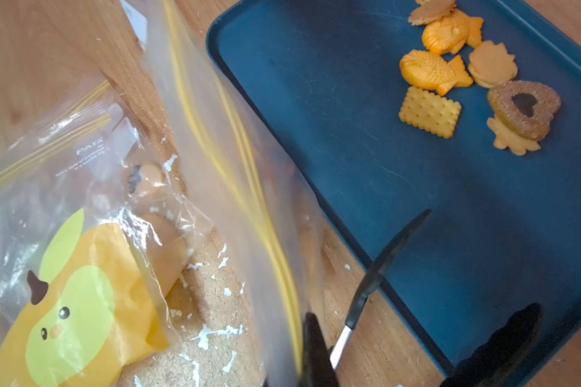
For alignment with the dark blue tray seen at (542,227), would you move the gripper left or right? Right, no doubt.
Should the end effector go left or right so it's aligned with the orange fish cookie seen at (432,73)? Going by the photo, right.
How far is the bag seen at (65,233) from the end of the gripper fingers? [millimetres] Distance is 221 mm.
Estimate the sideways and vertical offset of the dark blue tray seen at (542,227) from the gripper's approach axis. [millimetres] Move the gripper 193 mm right and 64 mm down.
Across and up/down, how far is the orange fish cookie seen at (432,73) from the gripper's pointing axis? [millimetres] Move 114 mm right and 34 mm up.
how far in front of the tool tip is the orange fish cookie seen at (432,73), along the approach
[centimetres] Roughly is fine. 21 cm from the fingertips.
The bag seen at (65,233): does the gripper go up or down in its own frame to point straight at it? For pointing at the bag seen at (65,233), the required vertical shift in the gripper frame is down.
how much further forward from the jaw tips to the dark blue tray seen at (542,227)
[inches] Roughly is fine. I'd say 5 in.
